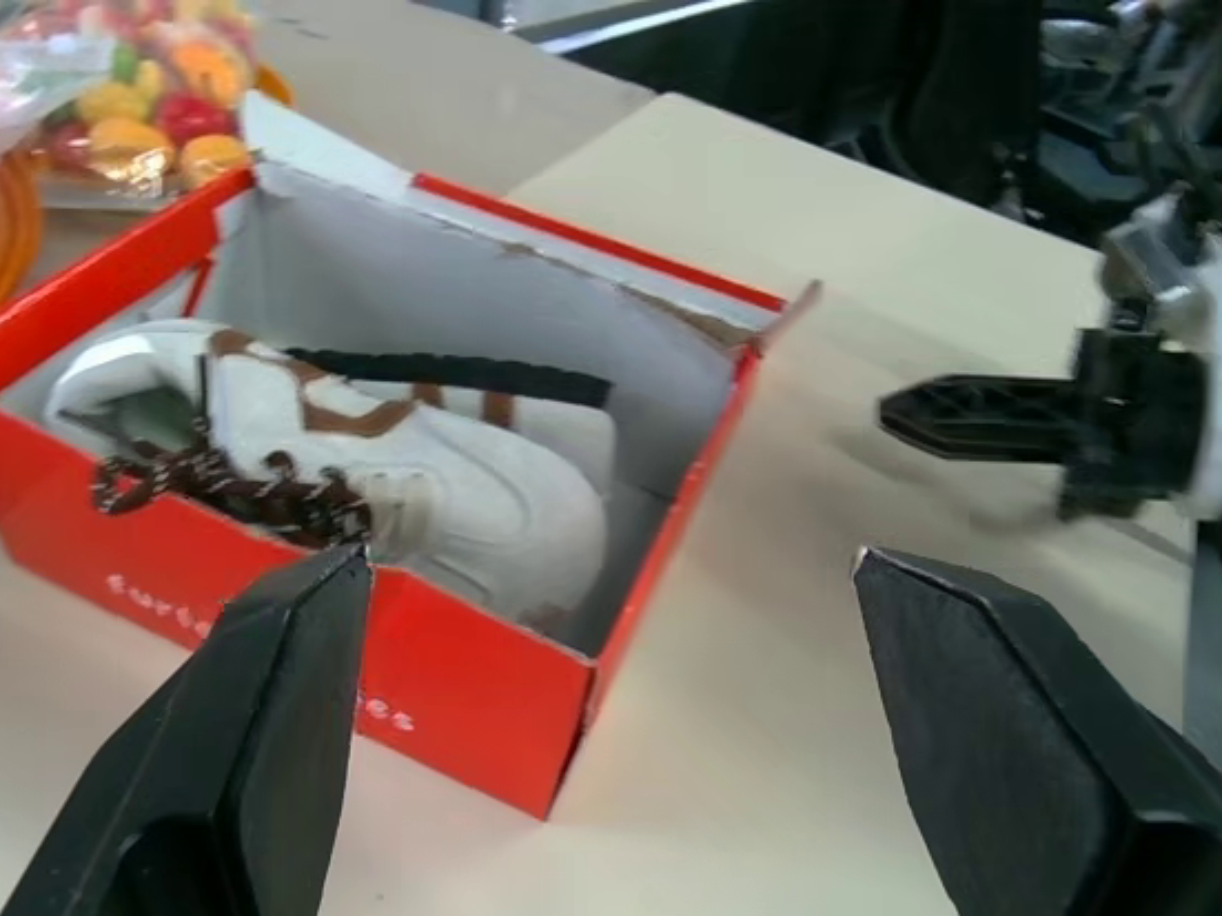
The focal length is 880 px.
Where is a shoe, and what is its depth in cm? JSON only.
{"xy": [477, 509], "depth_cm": 22.3}
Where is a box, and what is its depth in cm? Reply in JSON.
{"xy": [338, 249], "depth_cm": 30.1}
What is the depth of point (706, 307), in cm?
26.6
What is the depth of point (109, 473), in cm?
20.7
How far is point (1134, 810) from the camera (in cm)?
5.9
